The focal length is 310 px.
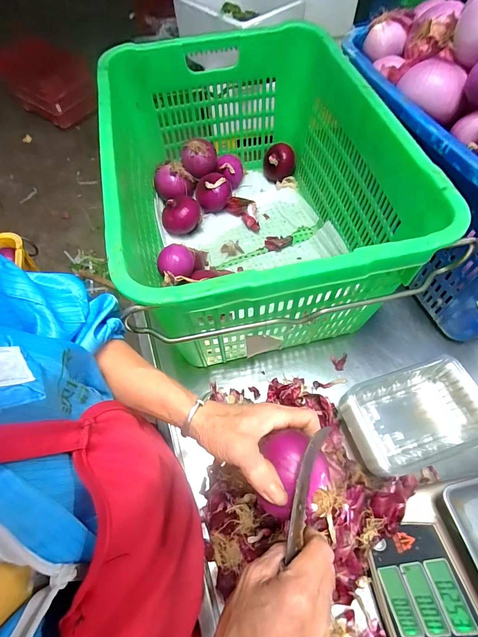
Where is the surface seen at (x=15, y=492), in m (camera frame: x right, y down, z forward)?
(-0.121, 0.095, 0.165)

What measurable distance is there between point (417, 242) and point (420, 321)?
0.33m

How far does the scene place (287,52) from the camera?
0.62 metres

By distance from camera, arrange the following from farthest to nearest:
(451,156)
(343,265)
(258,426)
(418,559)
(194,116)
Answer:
1. (194,116)
2. (451,156)
3. (418,559)
4. (343,265)
5. (258,426)

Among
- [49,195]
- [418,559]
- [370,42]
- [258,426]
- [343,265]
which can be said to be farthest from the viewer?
[49,195]

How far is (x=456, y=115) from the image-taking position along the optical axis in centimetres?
48.0

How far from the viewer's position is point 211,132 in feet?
2.43

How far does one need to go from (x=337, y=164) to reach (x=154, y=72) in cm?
38.7

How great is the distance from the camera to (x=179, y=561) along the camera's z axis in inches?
11.28

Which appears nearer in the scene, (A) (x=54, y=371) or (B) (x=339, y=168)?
(A) (x=54, y=371)

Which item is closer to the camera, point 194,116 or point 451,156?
point 451,156

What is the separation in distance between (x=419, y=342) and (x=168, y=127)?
0.69 m

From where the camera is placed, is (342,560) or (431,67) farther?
(431,67)

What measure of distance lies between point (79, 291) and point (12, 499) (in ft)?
0.69

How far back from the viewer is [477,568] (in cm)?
35.2

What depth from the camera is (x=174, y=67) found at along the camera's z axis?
607 millimetres

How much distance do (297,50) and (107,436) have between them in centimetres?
74.6

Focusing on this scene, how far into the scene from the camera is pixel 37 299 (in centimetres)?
26.9

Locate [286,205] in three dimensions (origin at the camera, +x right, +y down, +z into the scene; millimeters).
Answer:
(114, -269, 759)

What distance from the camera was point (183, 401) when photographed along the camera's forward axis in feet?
0.97

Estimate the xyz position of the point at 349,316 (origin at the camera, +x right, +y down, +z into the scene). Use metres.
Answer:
(0.182, -0.002, 0.513)

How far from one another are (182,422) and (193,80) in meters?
0.67

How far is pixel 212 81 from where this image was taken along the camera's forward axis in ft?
2.13
